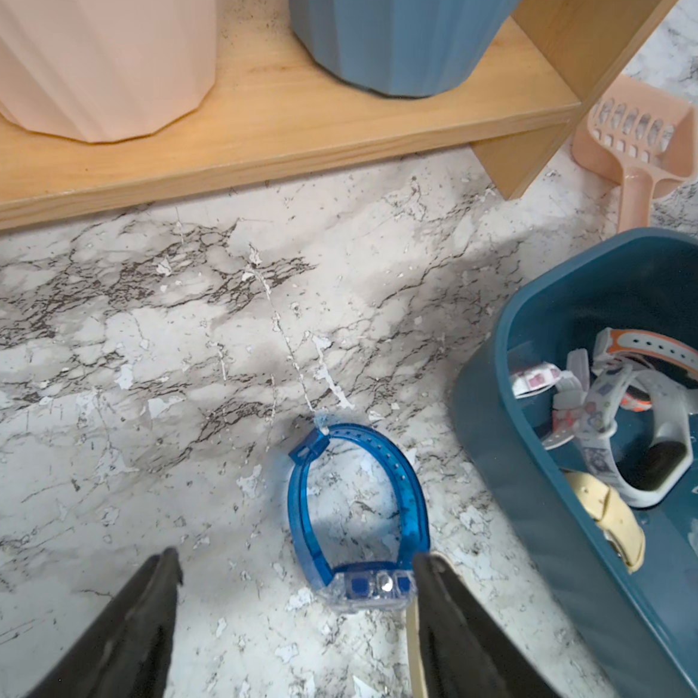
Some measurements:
How far apart sideways are the gripper tips and the blue watch at <368, 584>, and in what direction?
3.0 cm to the right
From the fingertips, how far forward (along the gripper axis) is the blue watch at <368, 584>?
approx. 3.9 cm
Which direction along the image's vertical axis must the gripper shift to point at the blue watch at <368, 584>?
down
